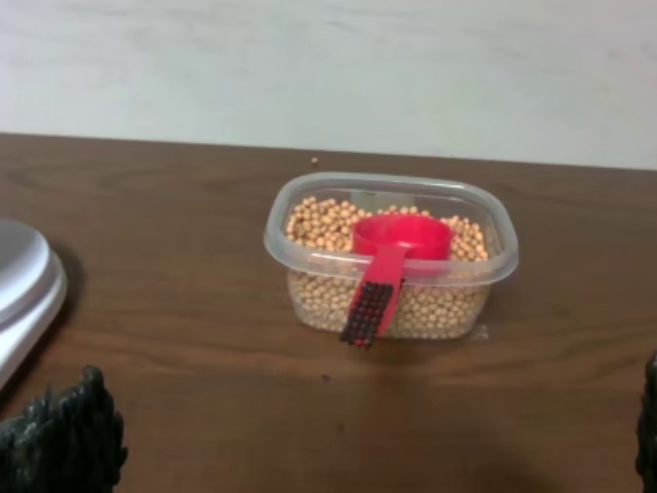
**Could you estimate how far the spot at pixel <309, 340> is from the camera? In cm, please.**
Somewhere near 35.3cm.

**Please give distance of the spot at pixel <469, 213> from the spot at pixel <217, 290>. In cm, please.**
They're about 19.4cm apart.

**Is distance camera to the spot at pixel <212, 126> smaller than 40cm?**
No.

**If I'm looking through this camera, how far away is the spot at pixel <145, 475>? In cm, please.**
It's roughly 27.0cm from the lens.

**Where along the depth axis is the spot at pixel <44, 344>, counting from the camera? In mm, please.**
The depth is 345mm.

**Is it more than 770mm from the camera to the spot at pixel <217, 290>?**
No.

